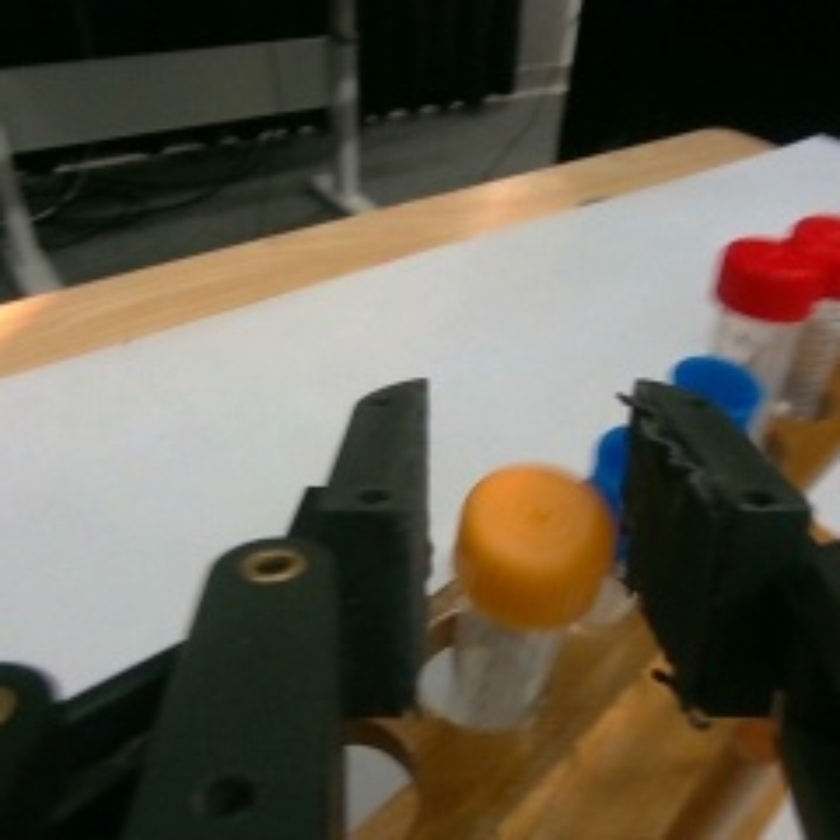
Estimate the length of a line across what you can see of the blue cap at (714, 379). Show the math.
Physical span ≈ 1.5 cm
Edge pixels: (687, 361), (757, 407)
Span in pixels = √((757 - 687)² + (407 - 361)²) = 84 px
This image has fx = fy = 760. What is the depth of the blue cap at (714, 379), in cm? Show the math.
Distance from the camera = focal length × physical span / span in pixels = 760 × 1.5 / 84 = 13.6 cm
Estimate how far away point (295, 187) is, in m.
1.99
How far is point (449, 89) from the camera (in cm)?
249.1
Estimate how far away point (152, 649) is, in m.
0.22
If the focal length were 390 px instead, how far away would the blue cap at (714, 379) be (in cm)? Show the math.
Distance from the camera = focal length × physical span / span in pixels = 390 × 1.5 / 84 = 7.0 cm
